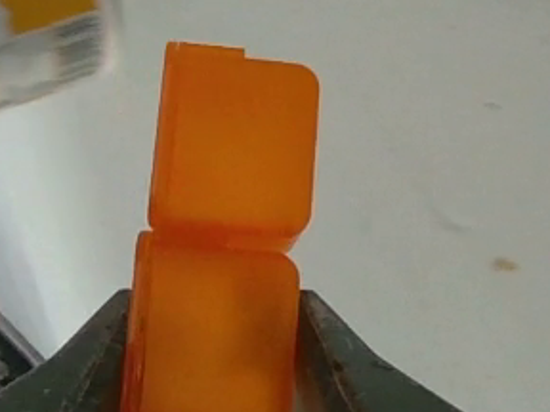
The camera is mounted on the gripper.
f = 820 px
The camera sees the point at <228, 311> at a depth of 11.7 cm.
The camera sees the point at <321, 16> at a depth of 19.0 cm.
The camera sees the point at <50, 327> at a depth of 49.7 cm.
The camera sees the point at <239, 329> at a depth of 11.7 cm.
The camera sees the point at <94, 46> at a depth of 26.4 cm.
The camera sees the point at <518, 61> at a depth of 15.4 cm.
